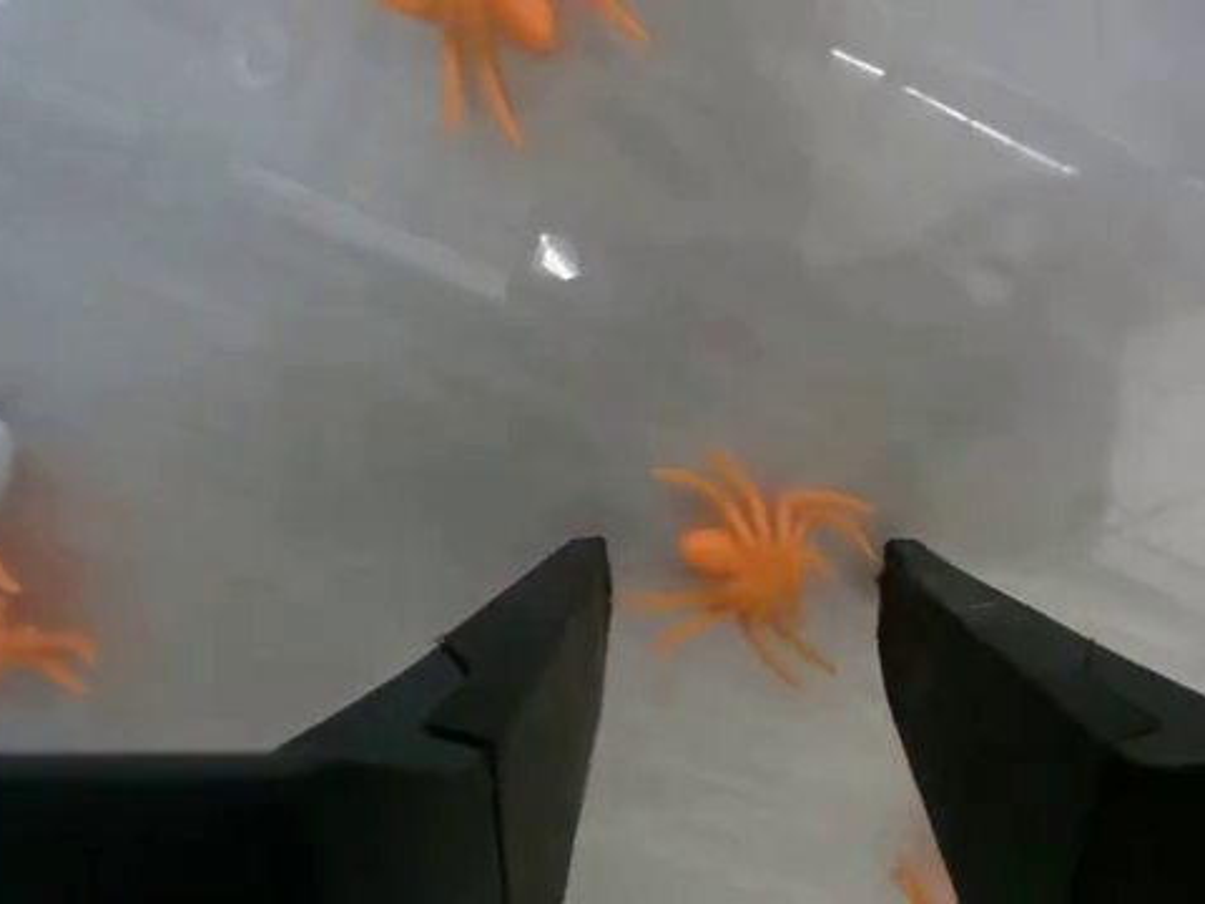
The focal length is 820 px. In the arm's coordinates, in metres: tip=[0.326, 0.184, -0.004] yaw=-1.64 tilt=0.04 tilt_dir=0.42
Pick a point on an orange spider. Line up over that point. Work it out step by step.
Orange spider: at (751, 558)
Where the gripper would land: (757, 578)
Error right in the picture ≈ -0.001 m
Error up in the picture ≈ 0.003 m
Picture right, in the arm's axes = (cos(yaw), sin(yaw)) = (cos(-1.64), sin(-1.64)) = (-0.069, -0.998)
Picture up, in the arm's axes = (-sin(yaw), cos(yaw)) = (0.998, -0.069)
Move = error right · picture right + error up · picture up = -0.001 · (-0.069, -0.998) + 0.003 · (0.998, -0.069) = (0.003, 0.001) m
Target = tip + move = (0.326, 0.184) + (0.003, 0.001) = (0.329, 0.185) m
Length of the move = √(0.003² + 0.001²) = 0.003 m
Lined up before the move (within 0.02 m)? 0.003 < 0.02, so yes
